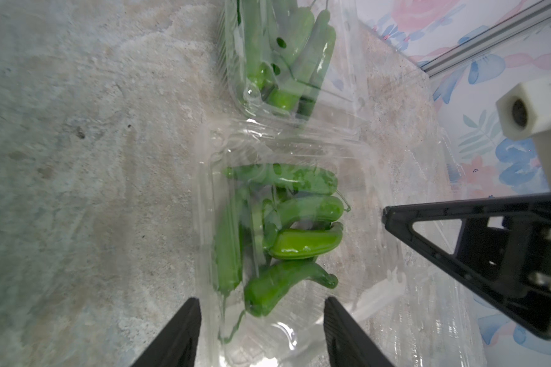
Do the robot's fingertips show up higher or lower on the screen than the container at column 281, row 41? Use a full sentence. In the image, the robot's fingertips appear lower than the container at column 281, row 41.
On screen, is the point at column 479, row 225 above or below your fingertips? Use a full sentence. The point at column 479, row 225 appears above the fingertips in the image.
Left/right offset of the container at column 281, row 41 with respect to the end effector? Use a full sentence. To be in line with the container at column 281, row 41, the fingertips should slide 0.012m to the right.
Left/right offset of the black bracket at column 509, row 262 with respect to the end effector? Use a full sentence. To be in line with the black bracket at column 509, row 262, the fingertips should slide 0.140m to the right.
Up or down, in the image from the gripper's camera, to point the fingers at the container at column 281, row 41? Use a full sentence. To be aimed dead at the container at column 281, row 41, I should move in my camera view up.
